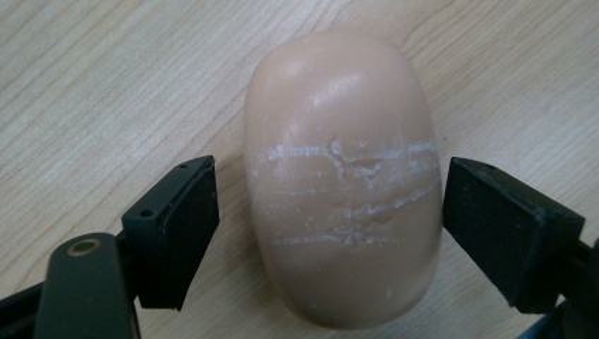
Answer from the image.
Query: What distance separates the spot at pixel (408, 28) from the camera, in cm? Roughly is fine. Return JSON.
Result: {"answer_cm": 10}
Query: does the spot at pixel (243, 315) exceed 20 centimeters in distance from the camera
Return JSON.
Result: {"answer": false}
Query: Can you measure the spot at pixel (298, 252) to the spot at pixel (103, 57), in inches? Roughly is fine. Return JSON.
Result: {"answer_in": 4}
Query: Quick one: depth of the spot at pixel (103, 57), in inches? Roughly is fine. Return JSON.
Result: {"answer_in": 4}
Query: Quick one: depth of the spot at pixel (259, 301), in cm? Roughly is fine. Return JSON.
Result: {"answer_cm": 11}
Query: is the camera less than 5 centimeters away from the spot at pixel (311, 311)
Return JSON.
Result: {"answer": false}
